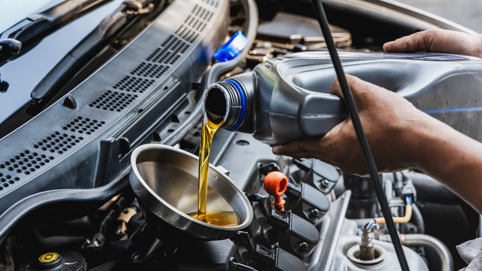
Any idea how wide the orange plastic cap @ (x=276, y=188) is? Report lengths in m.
Close to 0.026 metres.
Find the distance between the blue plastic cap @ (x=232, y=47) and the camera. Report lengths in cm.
About 103.5 centimetres.
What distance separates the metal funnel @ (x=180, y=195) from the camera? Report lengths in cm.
About 76.5 centimetres from the camera.
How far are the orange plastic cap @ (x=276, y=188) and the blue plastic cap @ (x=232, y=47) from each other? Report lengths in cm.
They're about 28.0 centimetres apart.
